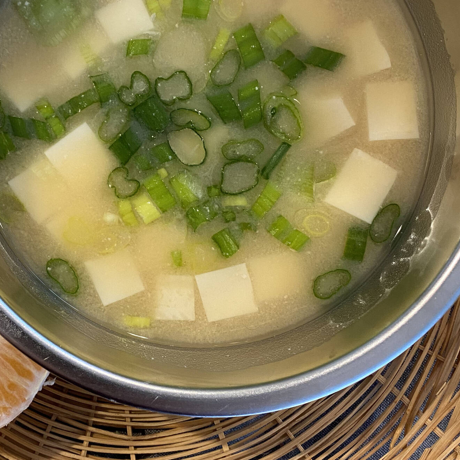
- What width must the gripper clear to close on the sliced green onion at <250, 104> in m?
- 0.006 meters
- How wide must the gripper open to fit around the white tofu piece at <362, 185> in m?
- 0.014 meters
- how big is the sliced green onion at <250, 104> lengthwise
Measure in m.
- 0.011 meters
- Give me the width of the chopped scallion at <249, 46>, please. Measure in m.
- 0.006 meters
